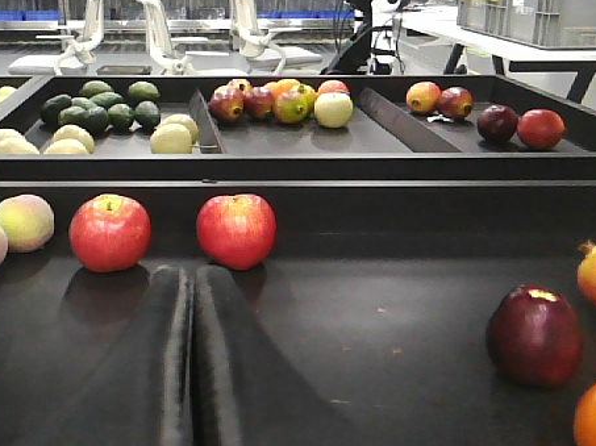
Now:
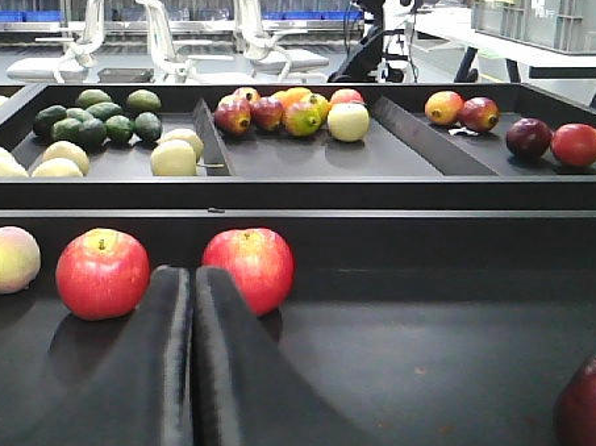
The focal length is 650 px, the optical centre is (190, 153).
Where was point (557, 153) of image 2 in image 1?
[522, 136]
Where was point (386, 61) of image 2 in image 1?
[374, 56]
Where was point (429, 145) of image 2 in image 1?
[407, 130]
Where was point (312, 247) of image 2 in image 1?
[294, 213]
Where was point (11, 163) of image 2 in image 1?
[24, 143]
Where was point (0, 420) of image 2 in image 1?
[27, 345]
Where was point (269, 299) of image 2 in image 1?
[254, 252]
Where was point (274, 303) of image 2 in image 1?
[258, 256]
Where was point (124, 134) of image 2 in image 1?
[125, 121]
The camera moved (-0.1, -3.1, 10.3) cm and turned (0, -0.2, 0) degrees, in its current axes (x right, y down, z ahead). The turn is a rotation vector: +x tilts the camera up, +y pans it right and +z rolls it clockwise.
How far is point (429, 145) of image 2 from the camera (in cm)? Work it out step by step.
Same point in image 1: (407, 130)
Lens distortion: small
With the camera's turn undone = (407, 130) rotated by (0, 0.2, 0) degrees = (410, 130)
Parallax in x = 410 - 429 = -19 px
Pixels from centre = 410 - 190 = 220 px
Depth = (focal length × move right - pixels from centre × move ahead) / parallax = (650 × (-0.1) - 220 × 10.3) / (-19) = (-65 - 2266) / (-19) = -2331 / (-19) = 122.7 cm
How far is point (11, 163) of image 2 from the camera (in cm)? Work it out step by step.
Same point in image 1: (24, 143)
Lens distortion: small
With the camera's turn undone = (24, 143) rotated by (0, 0.2, 0) degrees = (26, 143)
Parallax in y = 143 - 163 = -20 px
Pixels from centre = 143 - 153 = -10 px
Depth = (focal length × move down - pixels from centre × move ahead) / parallax = (650 × (-3.1) - (-10) × 10.3) / (-20) = (-2015 - (-103)) / (-20) = -1912 / (-20) = 95.6 cm
